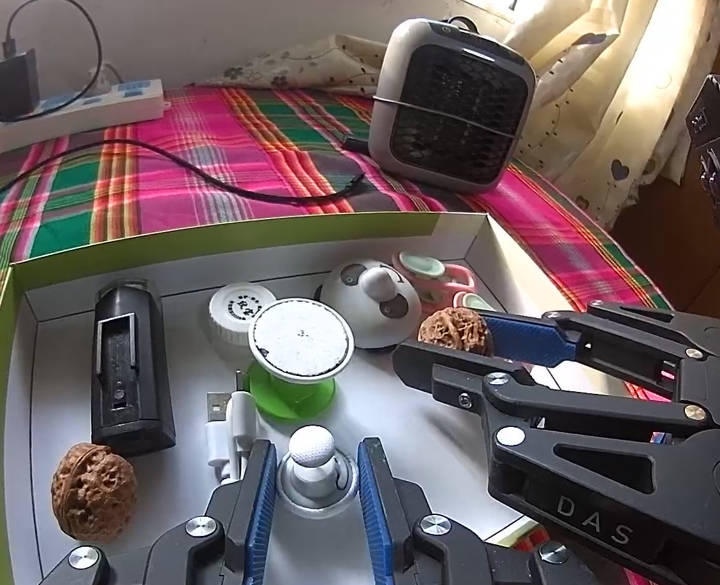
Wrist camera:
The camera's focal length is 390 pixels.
Input: Camera distance of the surface at (229, 450)? Tell me briefly.
Output: That's 11.1cm.
Input: What's the straight distance from the surface at (229, 450) over to the surface at (55, 580)? Tell me briefly.
Output: I get 7.1cm.
Input: Does the camera see the surface at (55, 580) from a shorter distance than the surface at (280, 46)? Return a boolean.
Output: True
Input: dist the surface at (291, 364) to the surface at (389, 493)? Tell me briefly.
Output: Roughly 4.8cm in a straight line.
Input: what depth is the surface at (291, 364) at
Tell me briefly.
Output: 11.4cm.
